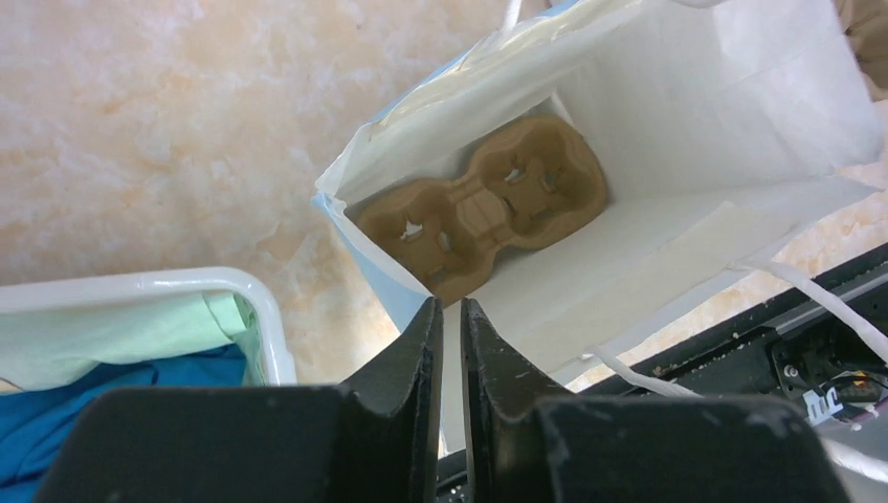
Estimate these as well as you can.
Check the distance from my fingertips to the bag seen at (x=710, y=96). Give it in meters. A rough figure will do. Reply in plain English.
Straight-line range from the fingertips to the bag seen at (x=710, y=96): 0.23m.
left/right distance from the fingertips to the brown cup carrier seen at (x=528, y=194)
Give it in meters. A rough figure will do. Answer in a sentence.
Measured sideways from the fingers, the position of the brown cup carrier seen at (x=528, y=194) is 0.07m right.
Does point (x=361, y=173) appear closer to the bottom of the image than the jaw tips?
No.
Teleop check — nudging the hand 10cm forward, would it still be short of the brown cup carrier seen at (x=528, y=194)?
Yes
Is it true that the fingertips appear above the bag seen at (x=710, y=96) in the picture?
No.
